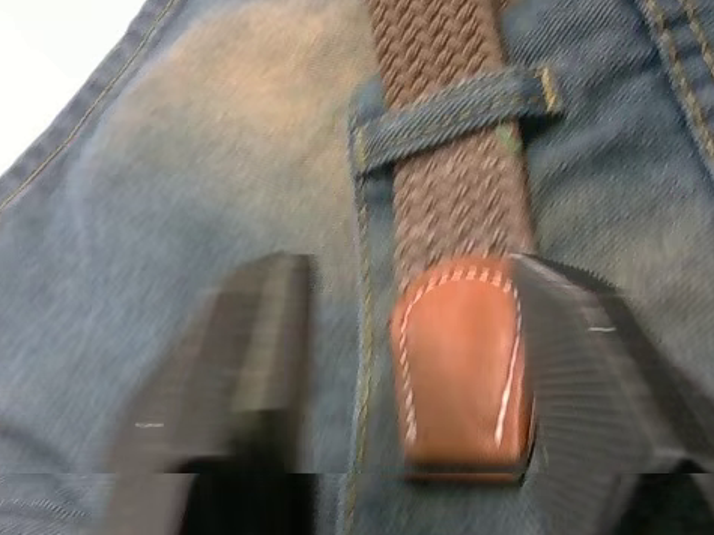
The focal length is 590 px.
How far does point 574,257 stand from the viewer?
12.4cm

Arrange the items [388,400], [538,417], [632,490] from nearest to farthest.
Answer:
[632,490] < [538,417] < [388,400]

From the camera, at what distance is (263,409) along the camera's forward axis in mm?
63

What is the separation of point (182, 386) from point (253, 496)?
1.4cm

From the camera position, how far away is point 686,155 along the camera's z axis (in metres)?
0.123

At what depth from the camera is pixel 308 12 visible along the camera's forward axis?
0.600ft

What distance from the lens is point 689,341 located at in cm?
10.9

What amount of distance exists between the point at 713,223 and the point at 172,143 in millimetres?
137

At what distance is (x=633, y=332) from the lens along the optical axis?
71 mm

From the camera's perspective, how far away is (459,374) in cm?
10.4

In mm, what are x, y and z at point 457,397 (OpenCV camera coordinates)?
(18, 23, 103)

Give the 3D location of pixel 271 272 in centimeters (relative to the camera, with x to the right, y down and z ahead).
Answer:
(-1.2, 0.1, 8.3)

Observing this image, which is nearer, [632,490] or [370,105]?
[632,490]

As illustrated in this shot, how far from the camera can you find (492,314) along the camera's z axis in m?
0.106

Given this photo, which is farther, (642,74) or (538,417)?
(642,74)

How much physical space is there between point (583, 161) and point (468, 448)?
0.068 m

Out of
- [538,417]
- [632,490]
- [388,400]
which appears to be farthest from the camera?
[388,400]

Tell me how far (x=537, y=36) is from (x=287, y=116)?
2.70 inches

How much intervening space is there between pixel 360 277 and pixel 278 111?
0.057 meters

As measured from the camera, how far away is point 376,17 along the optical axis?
0.154m

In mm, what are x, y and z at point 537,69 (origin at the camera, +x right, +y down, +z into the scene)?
(42, -46, 134)

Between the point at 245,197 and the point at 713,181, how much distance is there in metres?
0.108
